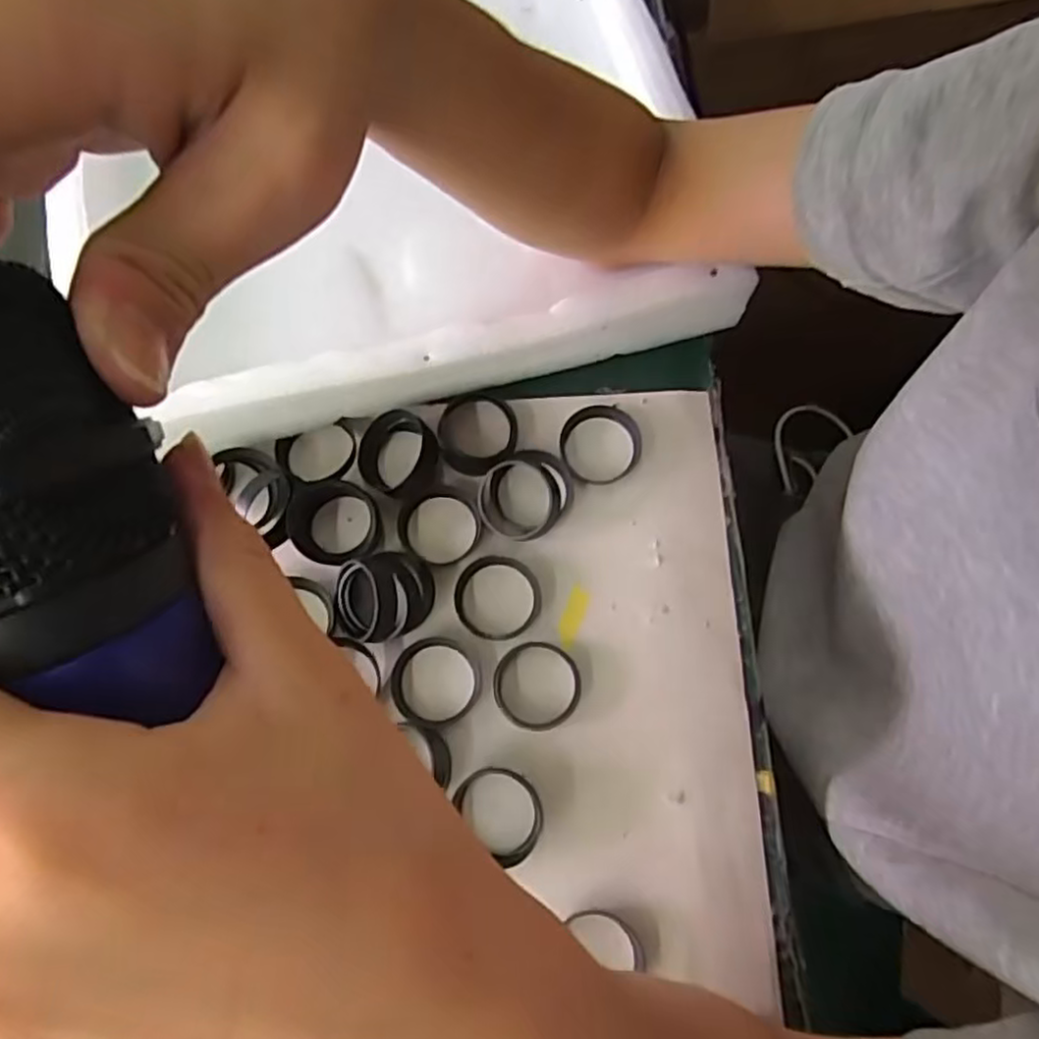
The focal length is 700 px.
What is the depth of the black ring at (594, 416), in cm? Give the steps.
Edge pixels: (559, 444), (643, 444)
Real size ≈ 4.6 cm
Size in pixels = 643 - 559 = 84 px
Distance = focal length · real size / size in pixels = 700 · 4.6 / 84 = 38.3 cm
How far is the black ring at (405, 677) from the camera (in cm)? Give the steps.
Edge pixels: (389, 682), (481, 682)
Real size ≈ 4.7 cm
Size in pixels = 481 - 389 = 92 px
Distance = focal length · real size / size in pixels = 700 · 4.7 / 92 = 35.8 cm
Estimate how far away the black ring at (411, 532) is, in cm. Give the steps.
Edge pixels: (396, 527), (482, 527)
Real size ≈ 4.6 cm
Size in pixels = 482 - 396 = 86 px
Distance = focal length · real size / size in pixels = 700 · 4.6 / 86 = 37.4 cm
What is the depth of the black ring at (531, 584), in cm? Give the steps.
Edge pixels: (452, 598), (542, 598)
Real size ≈ 4.7 cm
Size in pixels = 542 - 452 = 90 px
Distance = focal length · real size / size in pixels = 700 · 4.7 / 90 = 36.6 cm
